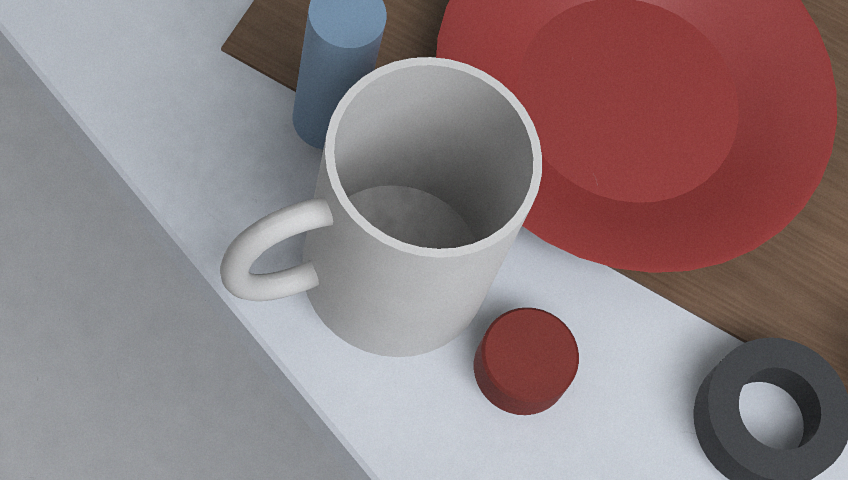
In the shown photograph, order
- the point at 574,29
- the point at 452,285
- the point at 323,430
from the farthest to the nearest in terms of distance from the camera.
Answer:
the point at 574,29 > the point at 323,430 > the point at 452,285

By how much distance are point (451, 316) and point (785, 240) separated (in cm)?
15.6

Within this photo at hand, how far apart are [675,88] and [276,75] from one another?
0.537 ft

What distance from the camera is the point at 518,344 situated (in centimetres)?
62.6

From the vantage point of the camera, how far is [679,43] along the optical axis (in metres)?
0.70

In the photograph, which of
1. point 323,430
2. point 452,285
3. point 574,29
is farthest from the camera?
point 574,29

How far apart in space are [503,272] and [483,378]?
0.164 feet

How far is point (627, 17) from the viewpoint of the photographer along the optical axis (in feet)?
2.30

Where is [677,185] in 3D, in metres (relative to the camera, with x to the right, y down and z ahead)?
(0.102, -0.022, 0.675)

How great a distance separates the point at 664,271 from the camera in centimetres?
64.2

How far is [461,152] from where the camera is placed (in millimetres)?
618

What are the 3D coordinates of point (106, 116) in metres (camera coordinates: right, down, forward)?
(-0.125, -0.048, 0.659)

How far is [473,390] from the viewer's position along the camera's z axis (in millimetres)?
638

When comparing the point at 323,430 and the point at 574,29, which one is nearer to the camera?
the point at 323,430

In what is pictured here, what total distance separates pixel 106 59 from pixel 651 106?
0.22m

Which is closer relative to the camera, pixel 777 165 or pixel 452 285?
pixel 452 285

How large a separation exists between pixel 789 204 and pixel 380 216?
0.16 meters

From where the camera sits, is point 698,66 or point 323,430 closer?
point 323,430

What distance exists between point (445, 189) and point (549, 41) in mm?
86

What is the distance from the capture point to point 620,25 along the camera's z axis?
2.293 feet

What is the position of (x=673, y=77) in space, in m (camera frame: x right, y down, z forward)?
(0.103, -0.067, 0.693)

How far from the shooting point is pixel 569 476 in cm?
63.1

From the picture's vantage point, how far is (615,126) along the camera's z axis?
68.1cm
